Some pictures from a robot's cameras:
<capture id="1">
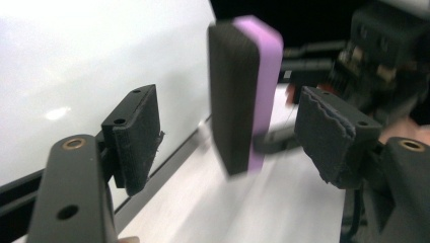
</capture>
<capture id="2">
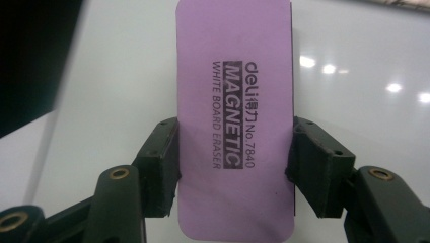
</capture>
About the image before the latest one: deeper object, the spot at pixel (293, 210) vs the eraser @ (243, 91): the spot at pixel (293, 210)
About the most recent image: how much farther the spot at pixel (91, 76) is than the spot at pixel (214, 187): 0.095 meters
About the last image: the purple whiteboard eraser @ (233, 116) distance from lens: 0.092 meters
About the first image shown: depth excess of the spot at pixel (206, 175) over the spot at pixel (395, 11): 0.112 meters
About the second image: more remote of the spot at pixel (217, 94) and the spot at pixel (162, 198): the spot at pixel (217, 94)
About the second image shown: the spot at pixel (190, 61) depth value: 0.093 meters
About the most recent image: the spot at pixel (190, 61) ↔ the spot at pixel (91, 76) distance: 0.136 meters
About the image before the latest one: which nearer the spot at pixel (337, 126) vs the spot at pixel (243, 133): the spot at pixel (337, 126)
